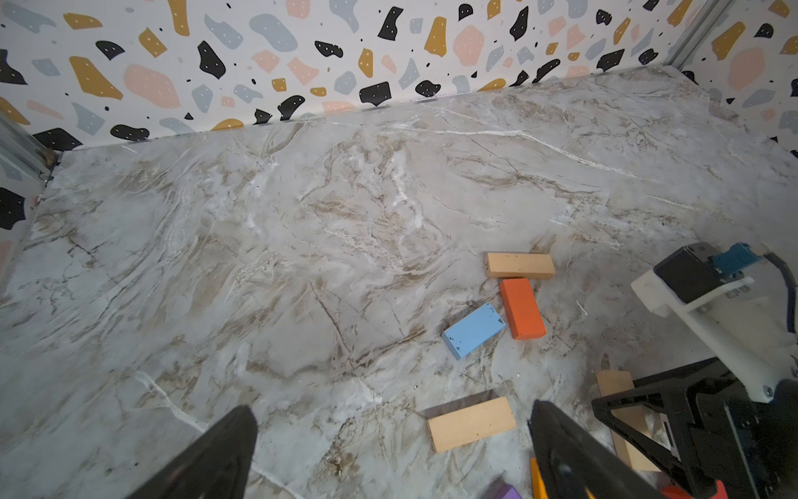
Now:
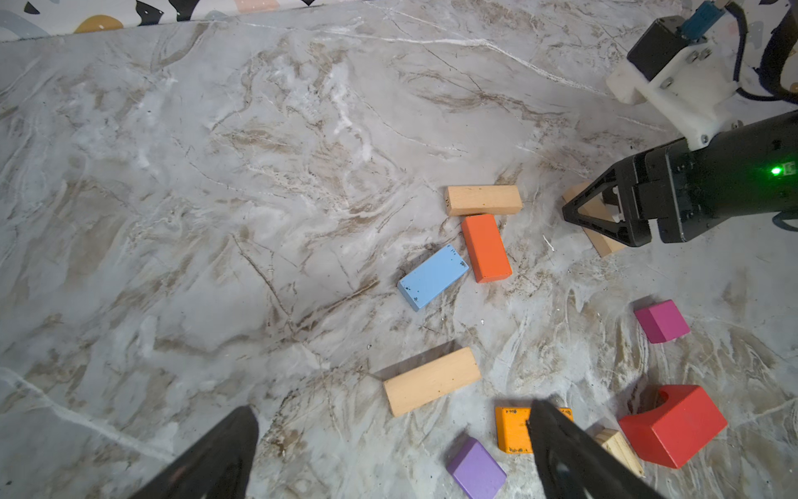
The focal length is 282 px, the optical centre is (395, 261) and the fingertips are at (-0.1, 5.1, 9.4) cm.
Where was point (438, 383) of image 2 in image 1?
[477, 427]
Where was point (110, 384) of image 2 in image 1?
[212, 394]
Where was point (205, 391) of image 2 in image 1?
[281, 409]
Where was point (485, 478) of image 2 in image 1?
out of view
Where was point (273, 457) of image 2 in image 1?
[331, 475]
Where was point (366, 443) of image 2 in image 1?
[410, 475]
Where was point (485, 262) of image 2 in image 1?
[521, 320]
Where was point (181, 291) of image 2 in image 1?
[269, 324]
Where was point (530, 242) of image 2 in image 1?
[564, 305]
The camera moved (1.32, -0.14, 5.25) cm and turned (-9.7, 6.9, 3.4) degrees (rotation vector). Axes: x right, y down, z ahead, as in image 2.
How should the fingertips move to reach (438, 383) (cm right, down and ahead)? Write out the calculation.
Same point in image 1: (477, 427)
Lens distortion: small, but non-square pixels can throw off triangulation
Estimated depth ≈ 21.9 cm
Right of the camera ≈ 3.4 cm
Down from the camera ≈ 8.9 cm
From the fingertips = (right, down, depth) - fingertips = (3.4, 8.9, 21.9) - (-0.1, 5.1, 9.4) = (3.5, 3.8, 12.5) cm
Would closing now pinch that exact spot? no
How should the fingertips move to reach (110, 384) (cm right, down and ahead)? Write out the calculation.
Same point in image 1: (212, 394)
Lens distortion: small
Corrected for the turn = (212, 394) rotated by (9.7, -6.9, -3.4) degrees = (182, 360)
Disparity in x = 182 - 110 = 72 px
Pixels from centre = 182 - 395 = -213 px
Depth = (focal length × move right - pixels from centre × move ahead) / disparity = (282 × 1.32 - (-213) × 5.25) / 72 = (372.24 - (-1118.25)) / 72 = 1490.49 / 72 = 20.7 cm
Right of the camera ≈ -21.0 cm
Down from the camera ≈ 8.4 cm
From the fingertips = (right, down, depth) - fingertips = (-21.0, 8.4, 20.7) - (-0.1, 5.1, 9.4) = (-20.9, 3.3, 11.3) cm
Would closing now pinch that exact spot? no
